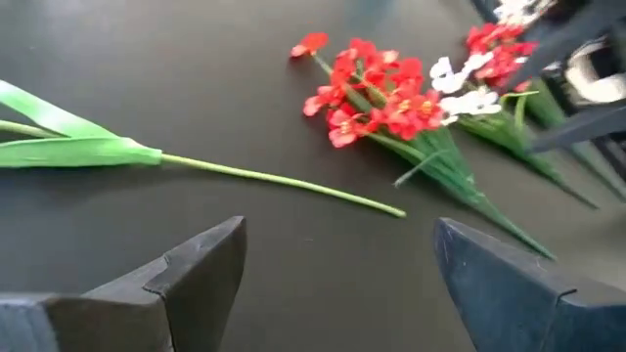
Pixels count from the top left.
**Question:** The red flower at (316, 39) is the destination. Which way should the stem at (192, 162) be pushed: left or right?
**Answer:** right

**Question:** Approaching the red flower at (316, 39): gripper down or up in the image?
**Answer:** up

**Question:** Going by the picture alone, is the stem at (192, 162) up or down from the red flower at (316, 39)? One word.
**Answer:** down

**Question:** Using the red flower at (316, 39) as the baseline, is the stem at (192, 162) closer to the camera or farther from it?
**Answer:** closer

